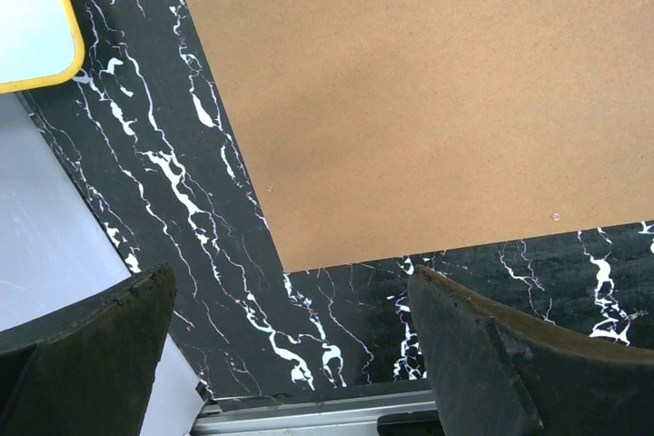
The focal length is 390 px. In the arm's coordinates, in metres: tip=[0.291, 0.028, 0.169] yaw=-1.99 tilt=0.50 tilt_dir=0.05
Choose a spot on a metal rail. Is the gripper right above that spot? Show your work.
Metal rail: pixel (309, 418)
Spot straight below the gripper: (342, 161)
Error right in the image: about -0.022 m
Error up in the image: about -0.286 m
Image right, in the arm's axes = (cos(yaw), sin(yaw)) = (cos(-1.99), sin(-1.99)) = (-0.407, -0.913)
Image up, in the arm's axes = (-sin(yaw), cos(yaw)) = (0.913, -0.407)
Move = error right * image right + error up * image up = -0.022 * (-0.407, -0.913) + (-0.286) * (0.913, -0.407) = (-0.252, 0.136) m
Target = tip + move = (0.291, 0.028) + (-0.252, 0.136) = (0.039, 0.164) m
Length of the move = sqrt((-0.252)^2 + 0.136^2) = 0.286 m
Lined up (within 0.02 m)? 0.286 >= 0.02, so no
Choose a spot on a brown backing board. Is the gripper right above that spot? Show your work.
Brown backing board: pixel (463, 118)
Spot straight below the gripper: (342, 161)
Error right in the image: about 0.076 m
Error up in the image: about 0.034 m
Image right, in the arm's axes = (cos(yaw), sin(yaw)) = (cos(-1.99), sin(-1.99)) = (-0.407, -0.913)
Image up, in the arm's axes = (-sin(yaw), cos(yaw)) = (0.913, -0.407)
Move = error right * image right + error up * image up = 0.076 * (-0.407, -0.913) + 0.034 * (0.913, -0.407) = (0.000, -0.083) m
Target = tip + move = (0.291, 0.028) + (0.000, -0.083) = (0.291, -0.055) m
Length of the move = sqrt(0.000^2 + (-0.083)^2) = 0.083 m
Lined up (within 0.02 m)? 0.083 >= 0.02, so no
